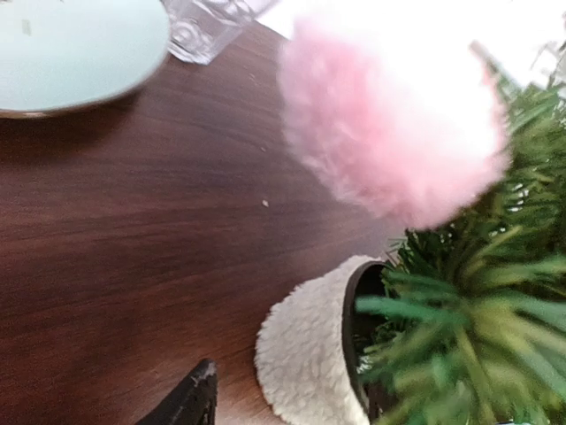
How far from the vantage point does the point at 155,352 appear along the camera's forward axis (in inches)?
4.61

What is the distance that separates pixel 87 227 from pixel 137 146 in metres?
0.059

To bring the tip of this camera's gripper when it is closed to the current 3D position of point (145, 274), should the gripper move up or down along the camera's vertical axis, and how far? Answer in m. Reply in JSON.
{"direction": "up", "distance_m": 0.028}

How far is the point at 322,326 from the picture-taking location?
0.424 feet

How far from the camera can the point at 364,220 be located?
0.333 m

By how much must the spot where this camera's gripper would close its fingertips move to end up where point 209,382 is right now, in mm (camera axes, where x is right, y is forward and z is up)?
(-28, -7, 0)

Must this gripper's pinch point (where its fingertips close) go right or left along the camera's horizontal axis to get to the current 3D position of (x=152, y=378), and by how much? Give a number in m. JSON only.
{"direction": "left", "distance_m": 0.063}

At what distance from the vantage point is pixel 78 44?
128mm

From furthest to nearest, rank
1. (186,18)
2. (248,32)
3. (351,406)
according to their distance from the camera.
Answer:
(248,32) → (186,18) → (351,406)

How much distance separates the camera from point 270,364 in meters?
0.147

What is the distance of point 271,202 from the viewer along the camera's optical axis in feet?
0.735

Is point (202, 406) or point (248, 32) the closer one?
point (202, 406)

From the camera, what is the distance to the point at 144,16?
0.545 ft

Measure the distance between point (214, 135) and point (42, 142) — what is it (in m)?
0.120

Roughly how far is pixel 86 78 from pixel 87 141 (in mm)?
36

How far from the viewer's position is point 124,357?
0.106m

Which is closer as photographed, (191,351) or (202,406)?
(202,406)

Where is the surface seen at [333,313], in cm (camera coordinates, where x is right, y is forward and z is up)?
(1.9, 12.8, -4.1)

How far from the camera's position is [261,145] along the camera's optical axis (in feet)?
0.799

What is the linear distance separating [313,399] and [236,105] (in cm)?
22.6

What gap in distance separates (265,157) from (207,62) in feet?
0.336

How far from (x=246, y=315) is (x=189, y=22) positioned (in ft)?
0.693

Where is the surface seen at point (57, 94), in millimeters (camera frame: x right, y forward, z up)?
(-115, 106, 63)

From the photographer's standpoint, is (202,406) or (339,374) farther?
(339,374)

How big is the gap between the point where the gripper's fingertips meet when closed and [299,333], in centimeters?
4.7

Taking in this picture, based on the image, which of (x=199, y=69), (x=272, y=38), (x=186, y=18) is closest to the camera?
(x=186, y=18)

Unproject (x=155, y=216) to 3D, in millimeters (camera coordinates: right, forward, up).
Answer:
(-72, 146, 3)
